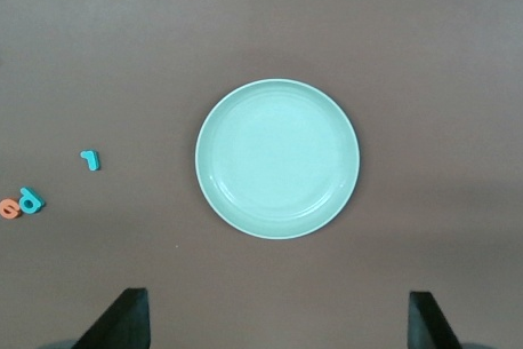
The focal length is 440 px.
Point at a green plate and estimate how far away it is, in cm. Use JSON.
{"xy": [278, 158], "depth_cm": 55.6}
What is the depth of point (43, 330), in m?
0.591
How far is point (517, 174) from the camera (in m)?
0.569
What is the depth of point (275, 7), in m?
0.533
